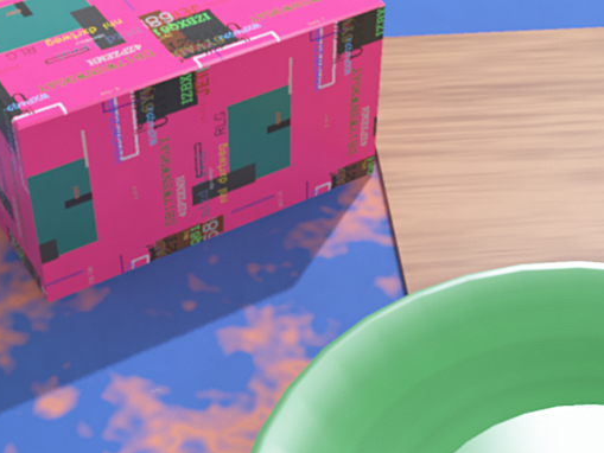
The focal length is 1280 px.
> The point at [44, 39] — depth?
Roughly 402 mm
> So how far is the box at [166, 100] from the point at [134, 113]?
Roughly 11 mm
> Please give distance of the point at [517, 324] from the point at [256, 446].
Roughly 95 mm
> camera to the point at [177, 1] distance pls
Roughly 418 mm
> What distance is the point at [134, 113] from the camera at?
Roughly 390 mm
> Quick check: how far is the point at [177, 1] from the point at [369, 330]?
Roughly 126 mm
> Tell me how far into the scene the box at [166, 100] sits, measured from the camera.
Roughly 394 mm
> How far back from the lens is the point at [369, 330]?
Roughly 386 mm
